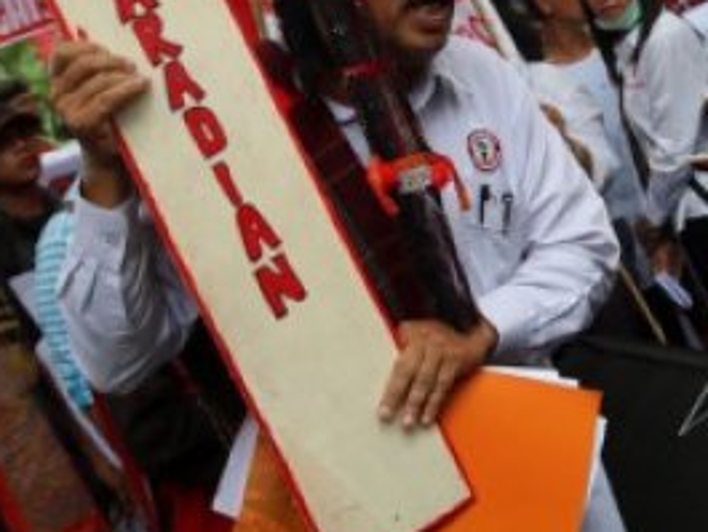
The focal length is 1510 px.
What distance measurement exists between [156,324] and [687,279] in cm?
328

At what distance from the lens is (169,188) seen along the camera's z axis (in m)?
1.80

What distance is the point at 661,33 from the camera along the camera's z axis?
460 centimetres

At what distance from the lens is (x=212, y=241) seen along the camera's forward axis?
1801 millimetres

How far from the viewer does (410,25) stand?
2.03 meters

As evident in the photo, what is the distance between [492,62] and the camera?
225 cm

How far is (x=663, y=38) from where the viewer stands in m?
4.60

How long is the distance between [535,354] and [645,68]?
266cm

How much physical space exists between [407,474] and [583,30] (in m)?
3.60

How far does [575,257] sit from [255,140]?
21.4 inches

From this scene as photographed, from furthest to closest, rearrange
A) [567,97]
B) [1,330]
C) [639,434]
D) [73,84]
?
[567,97]
[1,330]
[639,434]
[73,84]

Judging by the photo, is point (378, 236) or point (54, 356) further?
point (54, 356)

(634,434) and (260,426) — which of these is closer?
(260,426)

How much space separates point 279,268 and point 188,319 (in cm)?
37

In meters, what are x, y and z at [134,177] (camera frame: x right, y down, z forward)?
(-0.25, -0.10, 1.81)

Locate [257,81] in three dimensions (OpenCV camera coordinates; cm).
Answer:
(-11, -22, 182)

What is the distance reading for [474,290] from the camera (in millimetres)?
2150

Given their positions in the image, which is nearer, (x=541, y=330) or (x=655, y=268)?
(x=541, y=330)

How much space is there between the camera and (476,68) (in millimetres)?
2229

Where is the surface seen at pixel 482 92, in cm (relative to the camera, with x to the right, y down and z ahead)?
(19, -25, 220)

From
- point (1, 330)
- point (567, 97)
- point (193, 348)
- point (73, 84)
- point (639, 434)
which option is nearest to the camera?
point (73, 84)

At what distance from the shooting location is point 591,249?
2.14m

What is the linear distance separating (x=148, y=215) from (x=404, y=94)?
1.28ft
